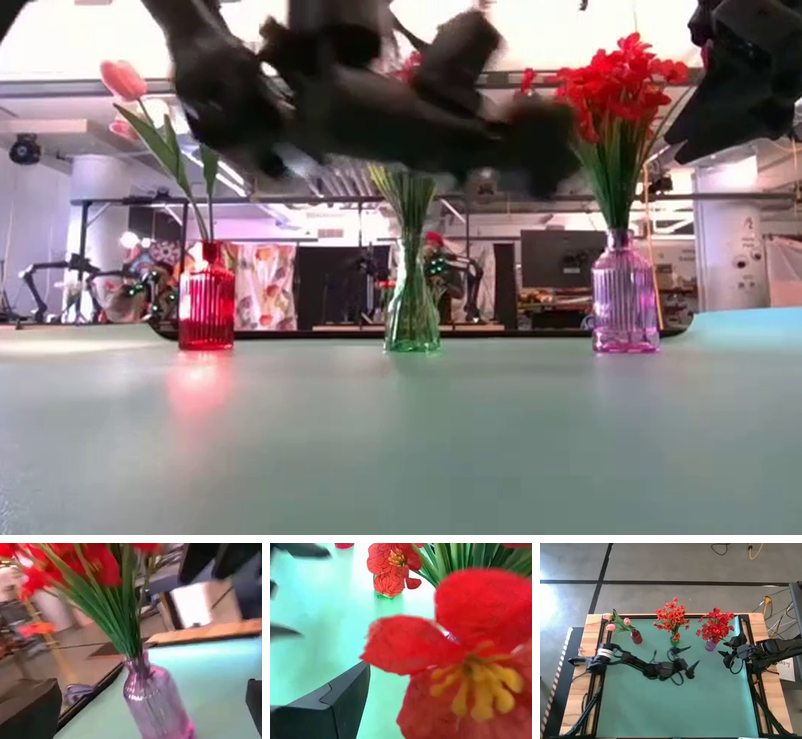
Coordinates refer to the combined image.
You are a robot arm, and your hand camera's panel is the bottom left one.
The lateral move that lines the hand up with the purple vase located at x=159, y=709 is 1.8 centimeters to the right.
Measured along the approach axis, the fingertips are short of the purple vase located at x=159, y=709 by 14.1 centimeters.
